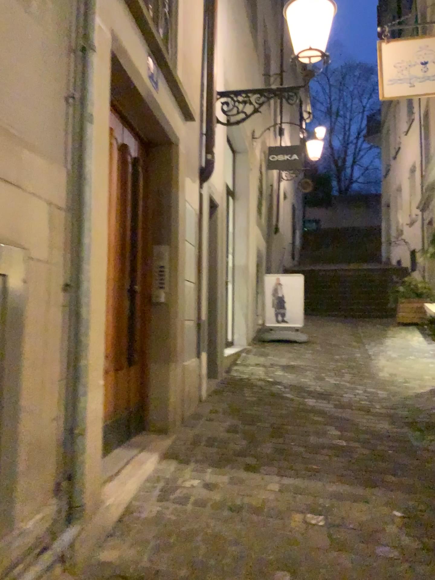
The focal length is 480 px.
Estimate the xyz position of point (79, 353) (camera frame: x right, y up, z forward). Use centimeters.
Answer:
(-54, -27, 188)

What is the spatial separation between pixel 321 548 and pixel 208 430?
1521 millimetres

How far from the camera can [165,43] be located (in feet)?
11.4

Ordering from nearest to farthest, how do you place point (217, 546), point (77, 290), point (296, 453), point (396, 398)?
point (77, 290), point (217, 546), point (296, 453), point (396, 398)

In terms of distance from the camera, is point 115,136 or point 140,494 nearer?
point 140,494

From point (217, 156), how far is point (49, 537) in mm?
3876

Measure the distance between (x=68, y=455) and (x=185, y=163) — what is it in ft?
8.50

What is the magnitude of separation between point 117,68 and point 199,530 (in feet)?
7.72

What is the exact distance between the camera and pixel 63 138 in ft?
5.94

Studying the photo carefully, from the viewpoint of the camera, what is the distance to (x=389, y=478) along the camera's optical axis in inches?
111

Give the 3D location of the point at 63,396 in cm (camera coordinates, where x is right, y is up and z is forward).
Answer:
(-57, -42, 180)

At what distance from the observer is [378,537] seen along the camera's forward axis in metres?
2.20

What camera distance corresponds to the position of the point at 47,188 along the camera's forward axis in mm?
1681

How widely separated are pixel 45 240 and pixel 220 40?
3704 mm

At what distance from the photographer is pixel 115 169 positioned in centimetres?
288

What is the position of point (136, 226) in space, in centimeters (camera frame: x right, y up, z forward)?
(-56, 39, 334)

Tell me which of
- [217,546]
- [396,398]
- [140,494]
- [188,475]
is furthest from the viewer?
[396,398]

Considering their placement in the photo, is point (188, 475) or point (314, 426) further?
point (314, 426)

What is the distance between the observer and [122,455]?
2781 millimetres

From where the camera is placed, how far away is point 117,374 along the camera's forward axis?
9.84 ft

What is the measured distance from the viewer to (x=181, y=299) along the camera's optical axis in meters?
3.72

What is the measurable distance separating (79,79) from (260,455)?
239 centimetres

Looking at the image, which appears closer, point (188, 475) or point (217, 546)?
point (217, 546)
